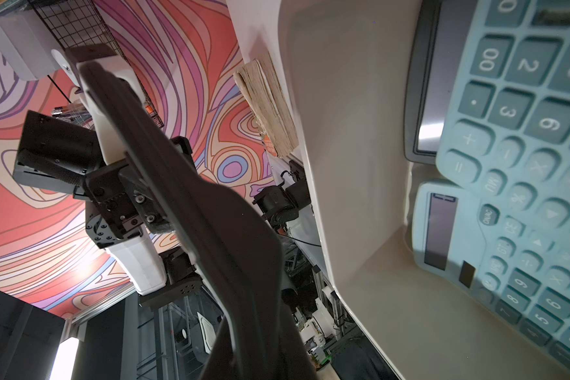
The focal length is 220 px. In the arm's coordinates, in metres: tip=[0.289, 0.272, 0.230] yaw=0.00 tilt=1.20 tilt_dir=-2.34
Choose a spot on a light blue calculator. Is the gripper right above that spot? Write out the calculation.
Light blue calculator: at (512, 142)
Where the gripper would land: (516, 154)
Offset right in the picture: about -0.006 m
Offset up in the picture: about 0.003 m
Picture right, in the arm's axes = (cos(yaw), sin(yaw)) = (cos(0.00), sin(0.00)) = (1.000, 0.000)
Picture up, in the arm's axes = (-sin(yaw), cos(yaw)) = (0.000, 1.000)
Move = offset right * picture right + offset up * picture up = -0.006 * (1.000, 0.000) + 0.003 * (0.000, 1.000) = (-0.006, 0.003) m
Goal = tip + move = (0.289, 0.272) + (-0.006, 0.003) = (0.283, 0.275) m
Distance to move = sqrt((-0.006)^2 + 0.003^2) = 0.007 m
Lined up (within 0.02 m)? 0.007 < 0.02, so yes
